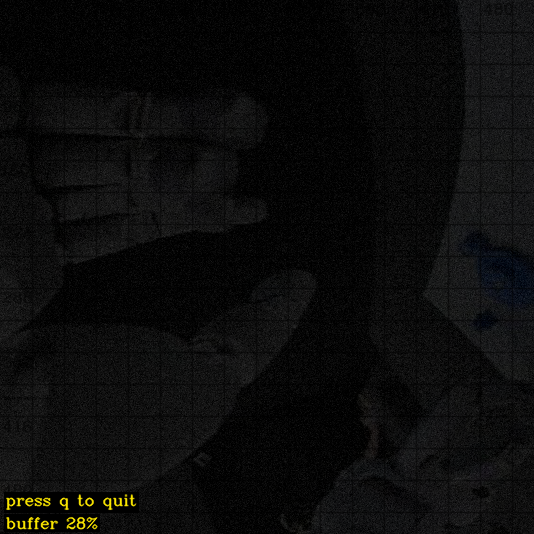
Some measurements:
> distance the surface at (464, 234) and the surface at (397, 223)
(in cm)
11.1 centimeters
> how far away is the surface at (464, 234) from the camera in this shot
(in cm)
24.4 centimeters
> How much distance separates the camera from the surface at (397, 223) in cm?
35.0 centimeters
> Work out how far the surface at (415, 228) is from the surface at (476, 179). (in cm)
12.7 centimeters
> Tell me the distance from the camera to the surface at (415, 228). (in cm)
31.9 centimeters
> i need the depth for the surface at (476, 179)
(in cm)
19.5 centimeters
